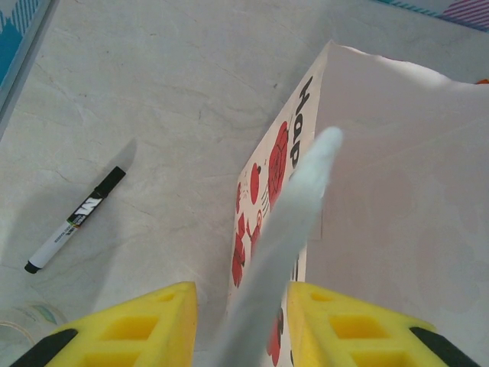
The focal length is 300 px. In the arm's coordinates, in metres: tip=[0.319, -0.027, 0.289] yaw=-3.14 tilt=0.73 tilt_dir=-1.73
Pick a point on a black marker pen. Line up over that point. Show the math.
Black marker pen: pixel (72, 221)
Where the gripper would land: (209, 274)
Gap right in the image ~ -0.153 m
Gap up in the image ~ 0.059 m
Image right, in the arm's axes = (cos(yaw), sin(yaw)) = (cos(-3.14), sin(-3.14)) = (-1.000, -0.002)
Image up, in the arm's axes = (-sin(yaw), cos(yaw)) = (0.002, -1.000)
Move = gap right * image right + gap up * image up = -0.153 * (-1.000, -0.002) + 0.059 * (0.002, -1.000) = (0.153, -0.059) m
New position = tip + move = (0.319, -0.027) + (0.153, -0.059) = (0.472, -0.086) m
Length of the move = sqrt(0.153**2 + (-0.059)**2) = 0.164 m
Lined up to begin with (within 0.02 m)? 0.164 >= 0.02, so no
